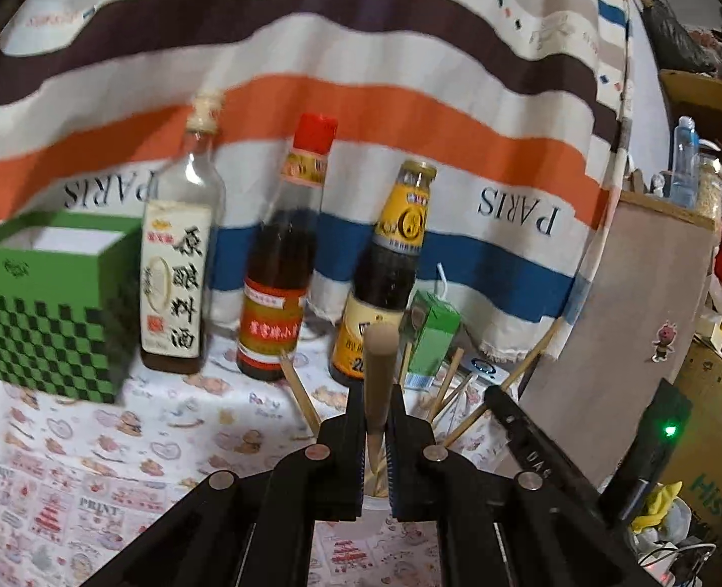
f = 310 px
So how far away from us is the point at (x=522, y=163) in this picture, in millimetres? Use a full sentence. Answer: From the lens, the point at (x=522, y=163) is about 312mm away.
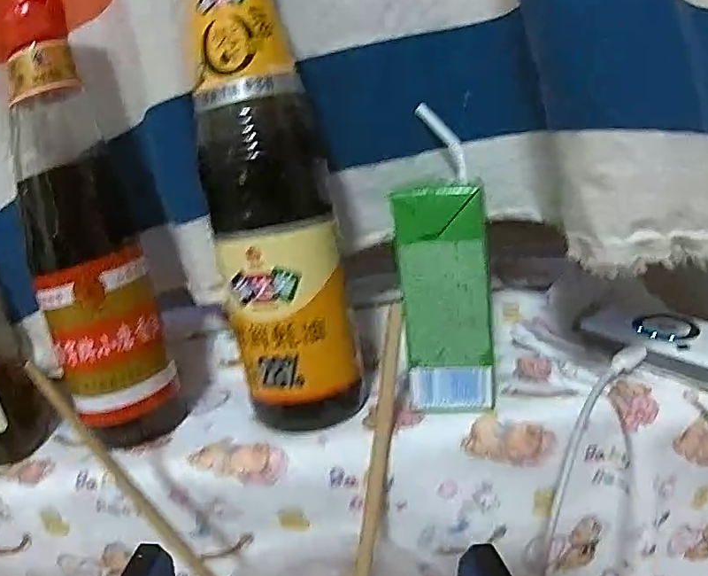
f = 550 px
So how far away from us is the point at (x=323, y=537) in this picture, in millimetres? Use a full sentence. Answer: From the lens, the point at (x=323, y=537) is about 254mm away.
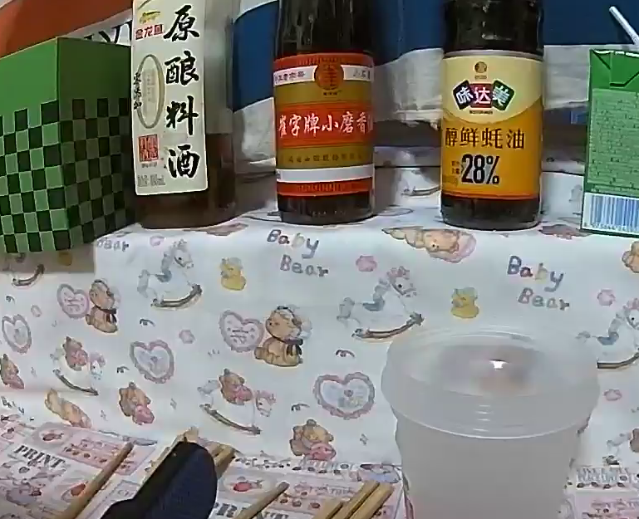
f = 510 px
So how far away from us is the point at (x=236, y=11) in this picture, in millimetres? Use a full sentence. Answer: From the lens, the point at (x=236, y=11) is about 328mm away.
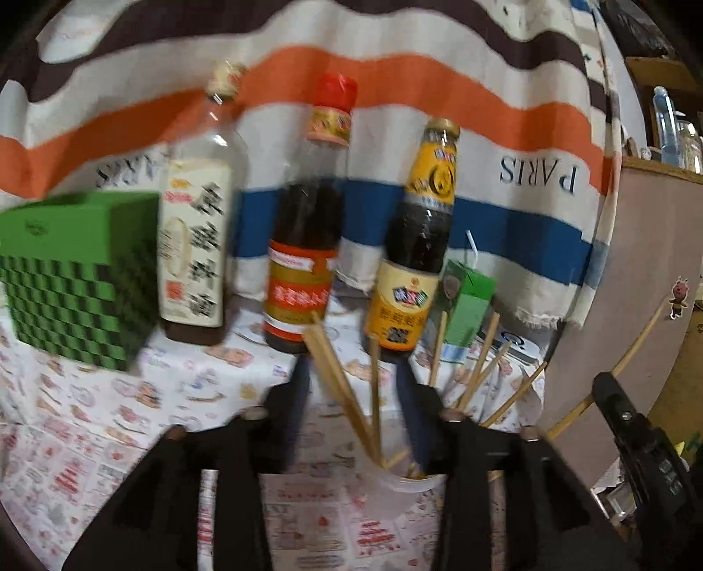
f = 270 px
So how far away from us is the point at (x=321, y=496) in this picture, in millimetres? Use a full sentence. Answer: From the lens, the point at (x=321, y=496) is about 241mm away.
